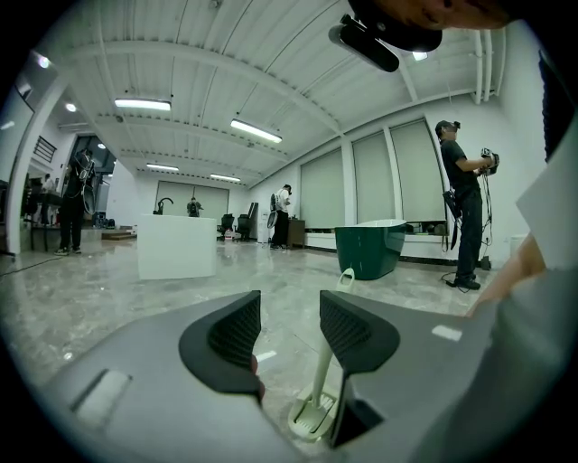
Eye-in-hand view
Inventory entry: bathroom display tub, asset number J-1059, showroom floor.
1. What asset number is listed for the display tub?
J-1059
2. How far is it from pixel (x=382, y=126) over to the white block located at (x=176, y=246) in meters?
3.71 m
3. Give the depth of pixel (x=382, y=126) relative to the camera. (Unit: meters)
2.03 m
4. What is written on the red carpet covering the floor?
There is no red carpet; the floor is a shiny, greyish tile.
5. Which of pixel (x=277, y=252) or pixel (x=266, y=167) is the shorter distance from the camera?
Pixel (x=277, y=252)
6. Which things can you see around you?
I can see a dark green tub, a white box-like object, a pale long-handled tool, several people, window blinds and ceiling lights.
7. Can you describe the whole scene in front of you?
I'm looking through a fisheye view into a large, bright indoor room with a shiny tiled floor and long ceiling lights. Several people are standing around, and there are large tub-like or box-like objects on the floor. My gripper's dark jaws are in the foreground, with a pale long-handled tool near them.
